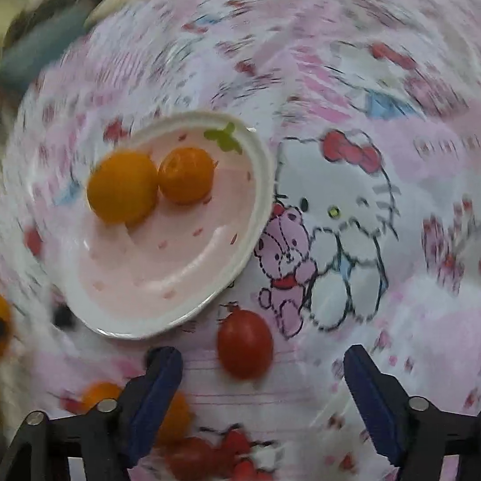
Give your best guess for how wide the red tomato @ x=245, y=343 is. Around 30 mm, I'd say.
The red tomato @ x=245, y=343 or the pink strawberry plate, farther from camera? Looks like the pink strawberry plate.
Determine the distance from the pink strawberry plate @ x=136, y=283 to the red tomato @ x=245, y=343. It comes to 111 mm.
